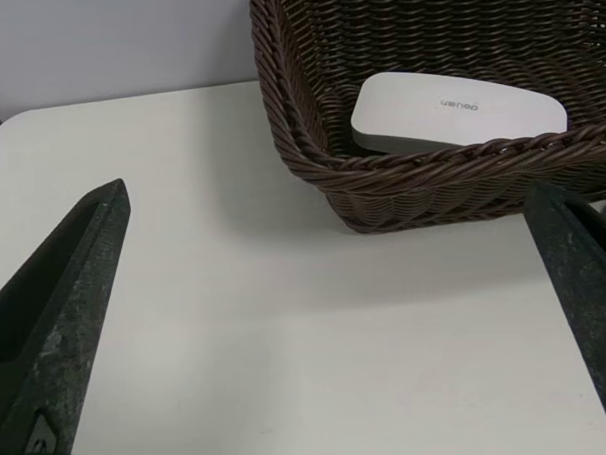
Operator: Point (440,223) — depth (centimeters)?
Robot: It's roughly 33.3 cm from the lens.
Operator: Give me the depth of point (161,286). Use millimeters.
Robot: 325 mm from the camera.
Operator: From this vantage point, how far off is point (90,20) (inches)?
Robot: About 14.9 in.
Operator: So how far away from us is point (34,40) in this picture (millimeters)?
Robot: About 387 mm.
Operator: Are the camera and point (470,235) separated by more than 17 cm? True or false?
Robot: True
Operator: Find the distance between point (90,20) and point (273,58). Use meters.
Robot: approx 0.180 m
